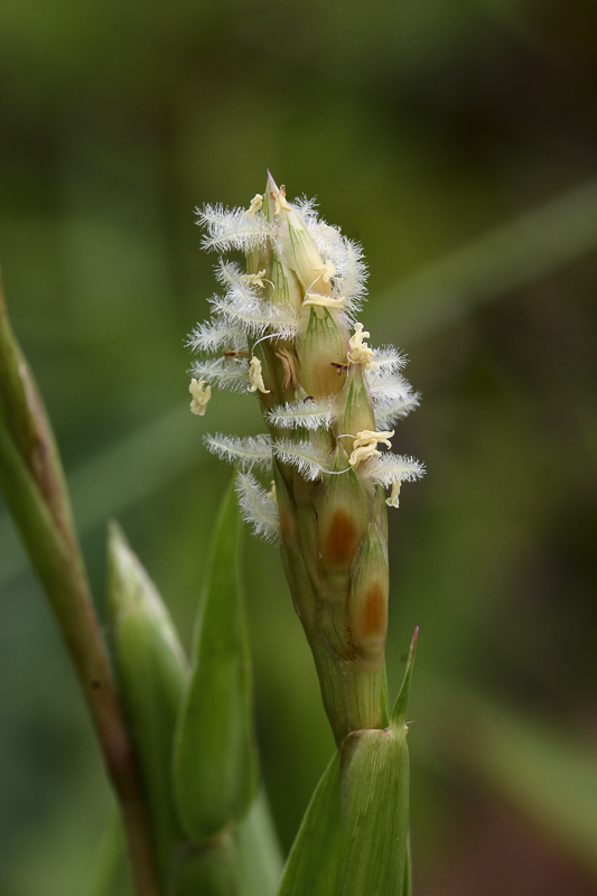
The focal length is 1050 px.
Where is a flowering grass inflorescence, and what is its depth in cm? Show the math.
Position in the image: (310, 430)
Opposite edges: (270, 175), (369, 726)
Size in pixels = √((369 − 270)² + (726 − 175)²) = 560 px
Actual size ≈ 2.6 cm
Distance from the camera = focal length × actual size / size in pixels = 1050 × 2.6 / 560 = 4.9 cm
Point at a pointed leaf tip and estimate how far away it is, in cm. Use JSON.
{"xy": [404, 688], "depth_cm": 4.8}
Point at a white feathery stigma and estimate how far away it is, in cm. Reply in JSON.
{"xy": [233, 229], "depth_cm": 5.1}
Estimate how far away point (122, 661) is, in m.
0.071
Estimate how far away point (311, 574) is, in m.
0.049
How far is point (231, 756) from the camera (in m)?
0.071
